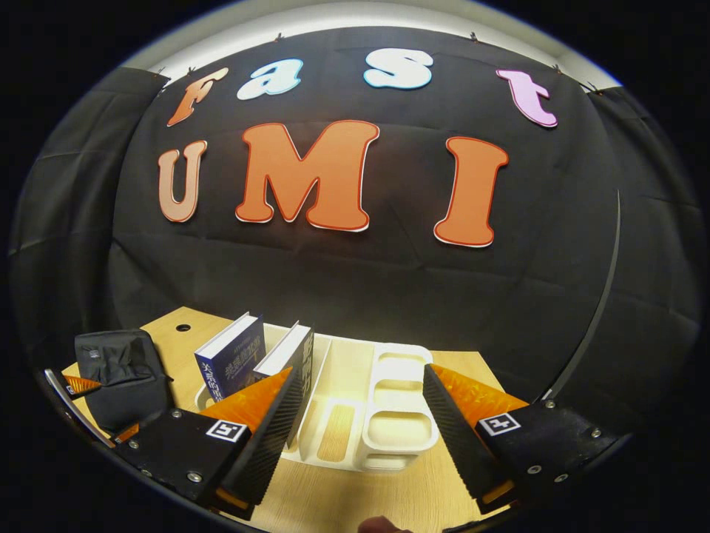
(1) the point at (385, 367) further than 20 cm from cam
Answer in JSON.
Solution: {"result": true}
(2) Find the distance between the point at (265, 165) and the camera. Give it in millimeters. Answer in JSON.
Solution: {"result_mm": 510}
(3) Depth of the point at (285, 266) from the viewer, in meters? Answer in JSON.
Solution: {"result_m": 0.599}
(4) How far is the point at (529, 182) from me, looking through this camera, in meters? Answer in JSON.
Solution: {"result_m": 0.437}
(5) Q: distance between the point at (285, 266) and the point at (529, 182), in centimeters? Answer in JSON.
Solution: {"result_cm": 68.0}
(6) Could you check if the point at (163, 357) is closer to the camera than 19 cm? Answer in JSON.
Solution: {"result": false}
